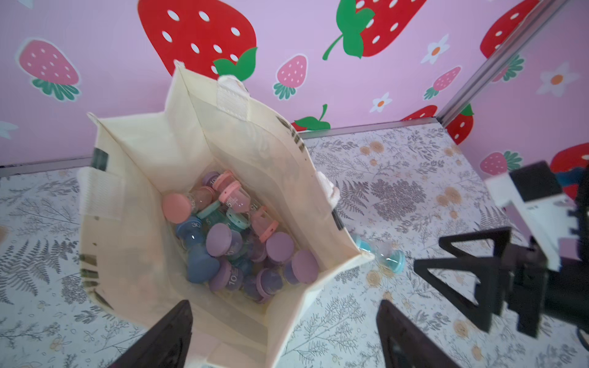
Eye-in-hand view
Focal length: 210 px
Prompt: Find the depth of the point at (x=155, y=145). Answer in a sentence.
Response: I'd estimate 25 cm.

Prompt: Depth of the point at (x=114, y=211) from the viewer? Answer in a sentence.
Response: The point at (x=114, y=211) sits about 19 cm away.

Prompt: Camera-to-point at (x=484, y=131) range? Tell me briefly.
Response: Maybe 57 cm.

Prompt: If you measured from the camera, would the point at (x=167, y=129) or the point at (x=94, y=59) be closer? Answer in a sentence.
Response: Pretty sure it's the point at (x=167, y=129).

